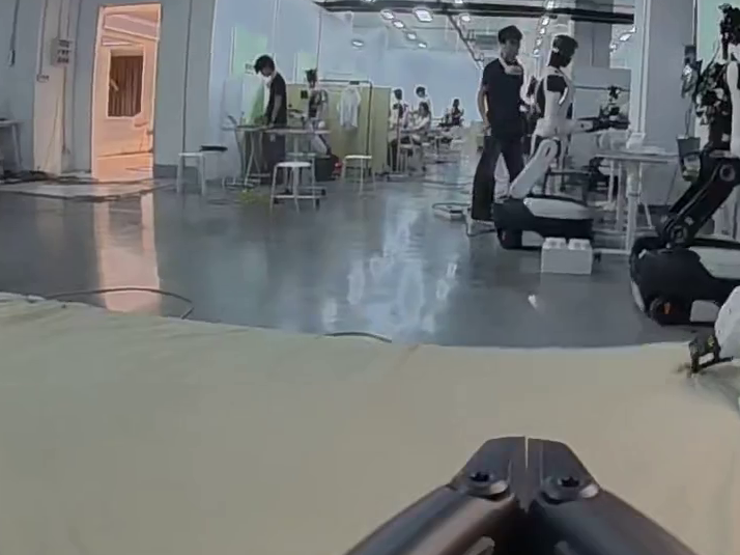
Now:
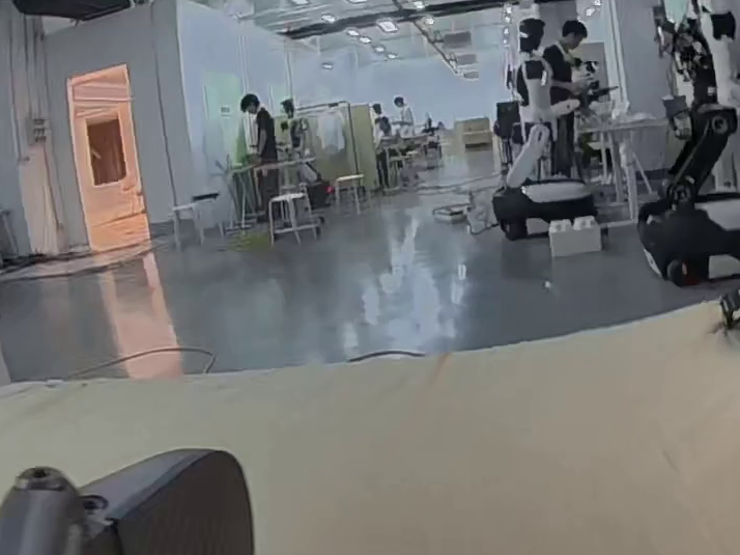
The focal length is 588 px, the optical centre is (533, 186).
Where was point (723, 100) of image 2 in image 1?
[736, 149]
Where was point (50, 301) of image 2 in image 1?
[43, 220]
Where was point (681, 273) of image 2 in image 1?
[663, 311]
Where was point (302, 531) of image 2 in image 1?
[246, 484]
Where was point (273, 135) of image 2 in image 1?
[286, 101]
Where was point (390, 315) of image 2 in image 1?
[372, 298]
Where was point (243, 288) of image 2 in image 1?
[233, 245]
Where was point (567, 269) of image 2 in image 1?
[554, 286]
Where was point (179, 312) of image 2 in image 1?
[167, 256]
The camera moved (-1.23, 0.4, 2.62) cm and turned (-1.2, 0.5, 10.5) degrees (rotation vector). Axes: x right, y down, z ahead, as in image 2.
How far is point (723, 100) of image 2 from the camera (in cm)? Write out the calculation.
Same point in image 1: (736, 149)
Lens distortion: too large to triangulate
Depth: about 254.6 cm
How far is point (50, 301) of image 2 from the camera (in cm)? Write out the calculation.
Same point in image 1: (43, 220)
Lens distortion: too large to triangulate
Depth: about 383.5 cm
